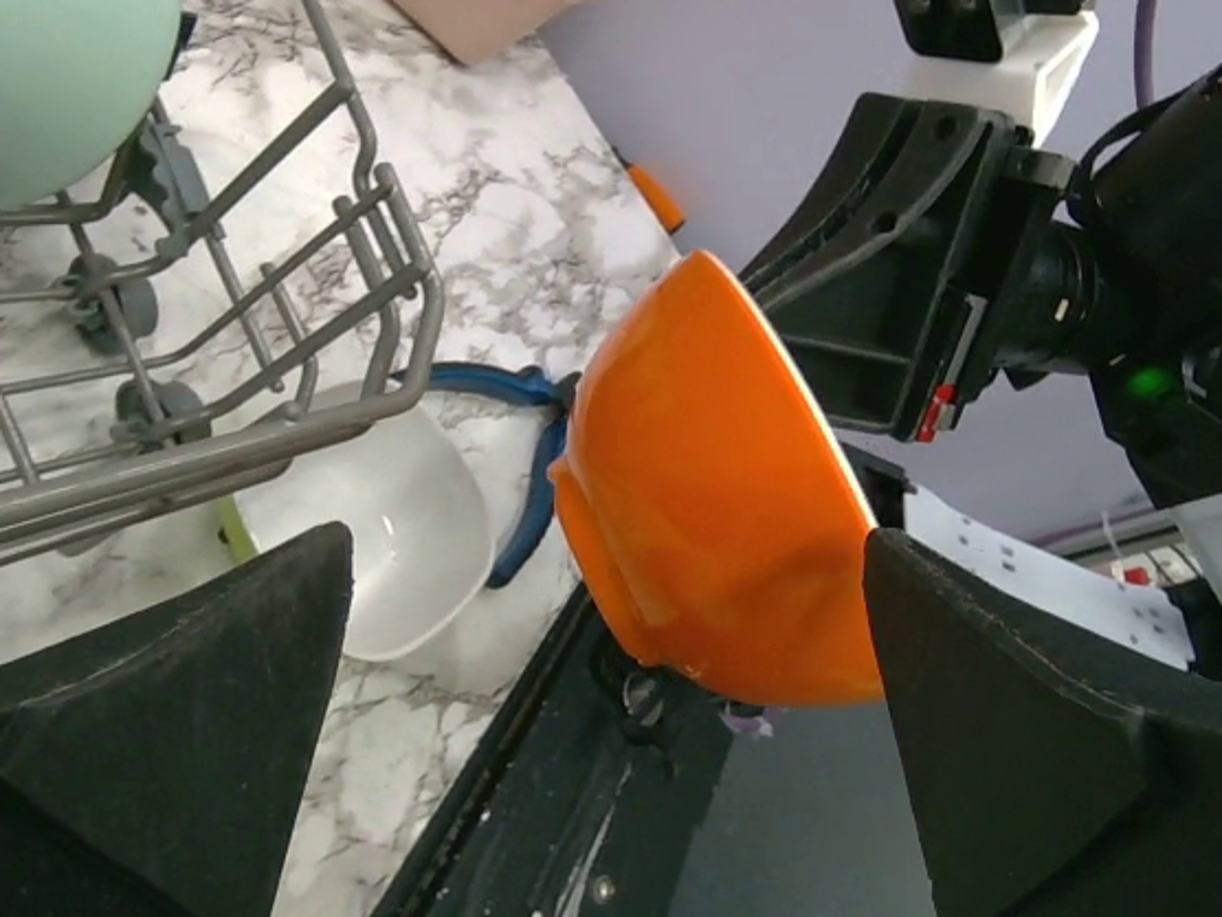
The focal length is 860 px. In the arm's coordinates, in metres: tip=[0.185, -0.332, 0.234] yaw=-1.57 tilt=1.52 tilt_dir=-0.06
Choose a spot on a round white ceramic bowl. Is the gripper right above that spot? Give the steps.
Round white ceramic bowl: pixel (396, 482)
Going straight down, the gripper lands at: (89, 763)
Error right in the picture ≈ 0.076 m
Error up in the picture ≈ 0.133 m
Picture right, in the arm's axes = (cos(yaw), sin(yaw)) = (cos(-1.57), sin(-1.57)) = (0.001, -1.000)
Picture up, in the arm's axes = (-sin(yaw), cos(yaw)) = (1.000, 0.001)
Move = error right × picture right + error up × picture up = 0.076 × (0.001, -1.000) + 0.133 × (1.000, 0.001) = (0.133, -0.076) m
Target = tip + move = (0.185, -0.332) + (0.133, -0.076) = (0.318, -0.408) m
Length of the move = √(0.133² + (-0.076)²) = 0.153 m
Lined up (within 0.02 m)? 0.153 ≥ 0.02, so no
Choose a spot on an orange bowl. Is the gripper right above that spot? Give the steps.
Orange bowl: pixel (713, 509)
Going straight down, the gripper lands at: (89, 763)
Error right in the picture ≈ 0.020 m
Error up in the picture ≈ 0.013 m
Picture right, in the arm's axes = (cos(yaw), sin(yaw)) = (cos(-1.57), sin(-1.57)) = (0.001, -1.000)
Picture up, in the arm's axes = (-sin(yaw), cos(yaw)) = (1.000, 0.001)
Move = error right × picture right + error up × picture up = 0.020 × (0.001, -1.000) + 0.013 × (1.000, 0.001) = (0.013, -0.020) m
Target = tip + move = (0.185, -0.332) + (0.013, -0.020) = (0.198, -0.352) m
Length of the move = √(0.013² + (-0.020)²) = 0.024 m
Lined up (within 0.02 m)? 0.024 ≥ 0.02, so no
